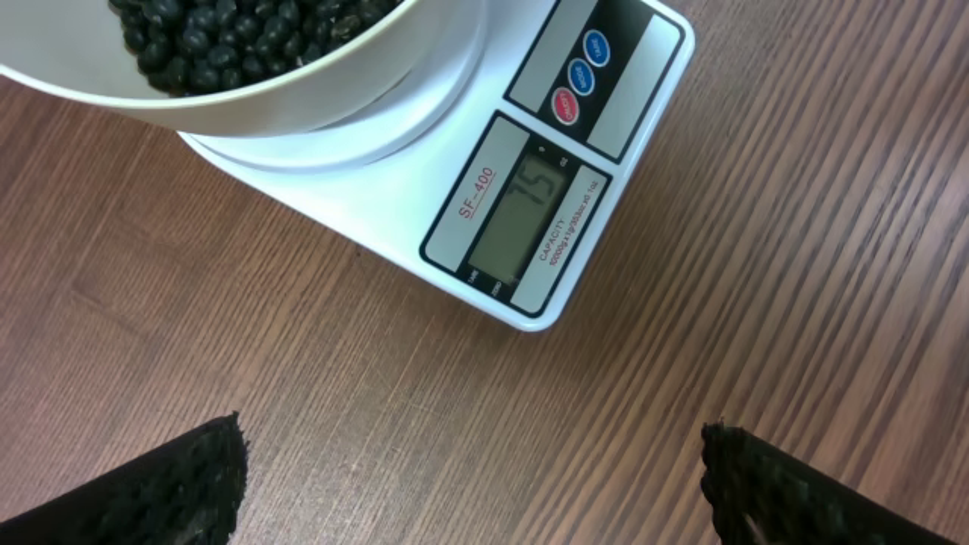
The vertical direction in the picture that takes the white bowl at 65,55 to the scale at 470,174 is down.
Compared with the scale at 470,174, the white bowl at 65,55 sits to the left in the photo.
Moving the white bowl at 65,55 over to the display requires a horizontal shift in the frame to the right.
For the display versus the white bowl at 65,55 in the camera frame, the vertical direction is down.
